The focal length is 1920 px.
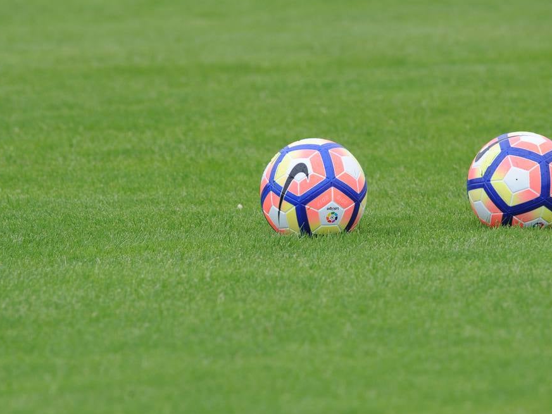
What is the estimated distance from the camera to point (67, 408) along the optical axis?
12382mm

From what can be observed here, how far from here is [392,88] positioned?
33.5 meters

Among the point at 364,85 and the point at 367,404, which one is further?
the point at 364,85

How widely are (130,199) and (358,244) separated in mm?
5461

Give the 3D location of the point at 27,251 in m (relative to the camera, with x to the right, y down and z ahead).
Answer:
(-2.45, 0.44, 18.99)

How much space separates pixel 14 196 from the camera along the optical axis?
23.6 metres

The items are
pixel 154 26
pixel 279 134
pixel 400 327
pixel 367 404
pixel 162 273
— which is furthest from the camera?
pixel 154 26

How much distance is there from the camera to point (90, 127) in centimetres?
3030

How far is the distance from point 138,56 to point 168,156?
38.5 ft

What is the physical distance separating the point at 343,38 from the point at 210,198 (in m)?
18.2

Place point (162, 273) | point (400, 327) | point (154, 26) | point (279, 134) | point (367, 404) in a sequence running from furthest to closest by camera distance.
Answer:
point (154, 26)
point (279, 134)
point (162, 273)
point (400, 327)
point (367, 404)

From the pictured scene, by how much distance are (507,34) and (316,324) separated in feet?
87.0

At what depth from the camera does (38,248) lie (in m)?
19.2

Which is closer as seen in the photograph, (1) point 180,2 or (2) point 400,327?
(2) point 400,327

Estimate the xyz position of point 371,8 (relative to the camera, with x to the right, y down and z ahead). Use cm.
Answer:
(240, -496, 4789)

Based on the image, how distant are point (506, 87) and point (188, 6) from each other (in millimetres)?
18161

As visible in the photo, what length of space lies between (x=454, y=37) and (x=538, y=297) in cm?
2537

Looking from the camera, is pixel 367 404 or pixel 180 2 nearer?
pixel 367 404

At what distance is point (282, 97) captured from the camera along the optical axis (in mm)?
32931

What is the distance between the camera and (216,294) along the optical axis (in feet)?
52.3

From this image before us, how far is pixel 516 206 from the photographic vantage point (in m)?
18.7

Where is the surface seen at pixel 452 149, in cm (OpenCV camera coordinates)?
(252, -83, 2742)

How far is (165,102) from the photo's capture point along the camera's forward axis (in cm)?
3239
